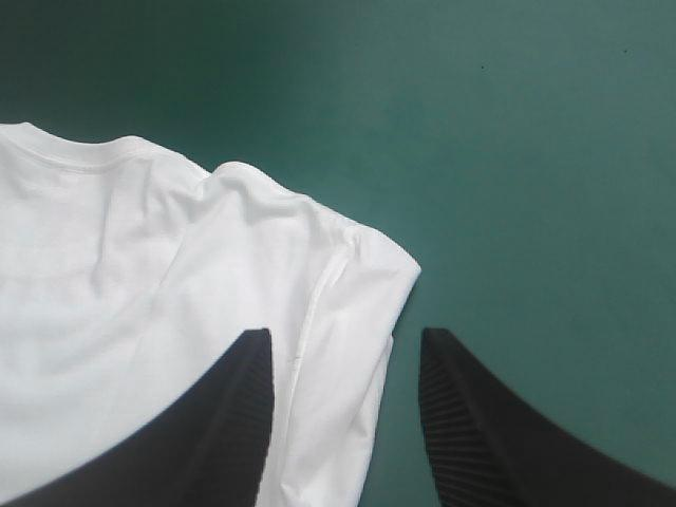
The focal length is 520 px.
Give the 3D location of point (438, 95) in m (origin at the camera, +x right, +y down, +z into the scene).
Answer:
(0.095, -0.124, 0.487)

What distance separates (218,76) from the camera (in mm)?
507

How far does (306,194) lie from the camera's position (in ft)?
1.399

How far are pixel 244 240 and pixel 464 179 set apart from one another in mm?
187

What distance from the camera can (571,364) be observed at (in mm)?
346

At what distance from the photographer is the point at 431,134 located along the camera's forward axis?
0.461 m

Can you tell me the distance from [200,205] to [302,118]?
135 millimetres

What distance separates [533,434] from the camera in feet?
0.250

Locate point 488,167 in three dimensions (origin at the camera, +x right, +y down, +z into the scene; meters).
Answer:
(0.127, -0.052, 0.439)

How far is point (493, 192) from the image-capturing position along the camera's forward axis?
425mm

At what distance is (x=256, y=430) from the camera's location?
0.103 metres

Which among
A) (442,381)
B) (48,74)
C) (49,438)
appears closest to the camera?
(442,381)

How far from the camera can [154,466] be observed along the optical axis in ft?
0.225

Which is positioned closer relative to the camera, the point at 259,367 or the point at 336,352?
the point at 259,367

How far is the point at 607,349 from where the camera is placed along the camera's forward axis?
1.155 ft

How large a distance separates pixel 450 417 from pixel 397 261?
10.67 inches

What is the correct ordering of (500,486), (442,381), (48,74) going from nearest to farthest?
(500,486) → (442,381) → (48,74)

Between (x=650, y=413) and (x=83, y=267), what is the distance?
387 mm

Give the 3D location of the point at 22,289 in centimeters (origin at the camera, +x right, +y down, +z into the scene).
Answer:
(-21.8, 4.3, 36.7)

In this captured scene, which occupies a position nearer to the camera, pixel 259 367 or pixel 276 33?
pixel 259 367

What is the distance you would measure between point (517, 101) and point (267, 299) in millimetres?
294

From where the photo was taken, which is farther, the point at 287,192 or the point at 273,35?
the point at 273,35

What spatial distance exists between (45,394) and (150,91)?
11.26 inches
